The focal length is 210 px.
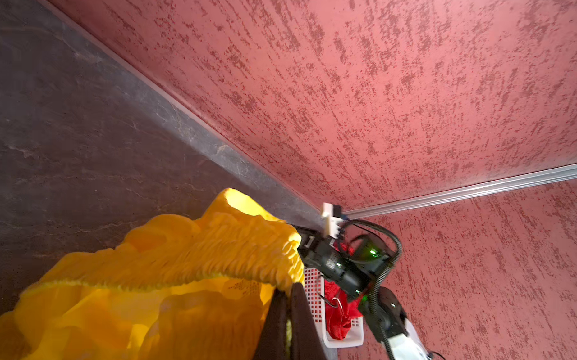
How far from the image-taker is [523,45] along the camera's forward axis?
1.146ft

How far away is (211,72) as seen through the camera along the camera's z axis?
41.7 centimetres

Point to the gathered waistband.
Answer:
(218, 249)

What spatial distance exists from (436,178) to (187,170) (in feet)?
2.638

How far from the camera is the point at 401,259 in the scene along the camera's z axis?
0.867 meters

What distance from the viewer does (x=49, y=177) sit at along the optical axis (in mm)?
267

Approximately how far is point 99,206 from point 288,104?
379mm

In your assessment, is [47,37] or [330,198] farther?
[330,198]

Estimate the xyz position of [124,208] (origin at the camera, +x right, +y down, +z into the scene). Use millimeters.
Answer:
(-258, 41, 329)

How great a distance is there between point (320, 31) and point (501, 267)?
89.7 centimetres

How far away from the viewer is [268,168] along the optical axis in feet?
2.361

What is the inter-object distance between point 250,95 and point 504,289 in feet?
3.118

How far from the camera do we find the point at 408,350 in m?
0.377

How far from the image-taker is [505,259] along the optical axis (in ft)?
2.294

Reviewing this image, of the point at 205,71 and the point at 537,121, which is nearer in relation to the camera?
the point at 205,71

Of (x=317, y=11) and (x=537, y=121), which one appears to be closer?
(x=317, y=11)

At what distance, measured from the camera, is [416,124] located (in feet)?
1.685

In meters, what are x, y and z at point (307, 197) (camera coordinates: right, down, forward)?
(0.081, 0.070, 0.899)
